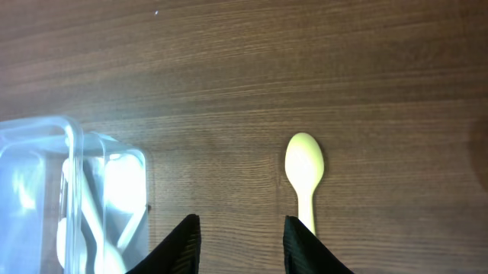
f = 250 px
The distance separating the yellow spoon at 303,158 from the fingertips is 13.5 centimeters.
To bring the tool in line with the white utensil handle at 306,205, nudge it right.
